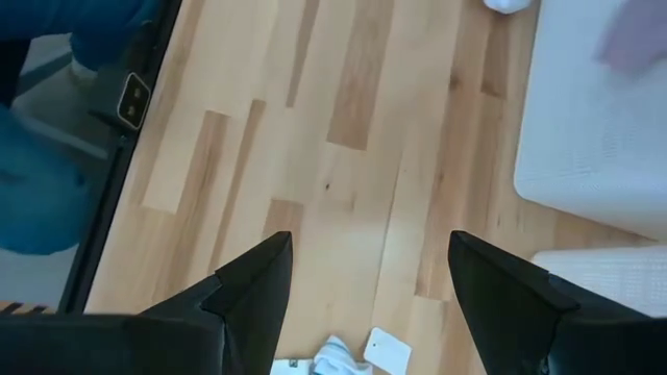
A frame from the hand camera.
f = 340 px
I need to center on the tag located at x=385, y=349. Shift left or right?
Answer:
right
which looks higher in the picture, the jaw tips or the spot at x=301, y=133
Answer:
the spot at x=301, y=133
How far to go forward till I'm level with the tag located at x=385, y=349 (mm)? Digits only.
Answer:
183
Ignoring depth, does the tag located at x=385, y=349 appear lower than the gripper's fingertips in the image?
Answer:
yes
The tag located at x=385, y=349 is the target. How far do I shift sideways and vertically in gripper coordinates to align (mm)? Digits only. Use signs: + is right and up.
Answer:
43, -235
